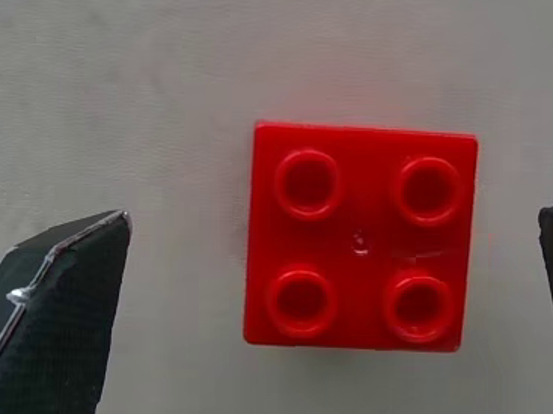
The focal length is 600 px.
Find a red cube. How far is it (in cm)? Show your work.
Location: (360, 214)
Edge pixels: (248, 232), (469, 244)
Span in the image = √((469 - 248)² + (244 - 232)²) = 221 px
Physical span ≈ 3.7 cm
Distance from the camera = focal length · physical span / span in the image = 600 · 3.7 / 221 = 10.0 cm
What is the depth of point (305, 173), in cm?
9.8
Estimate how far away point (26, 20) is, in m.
0.12
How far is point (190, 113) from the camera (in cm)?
12.4
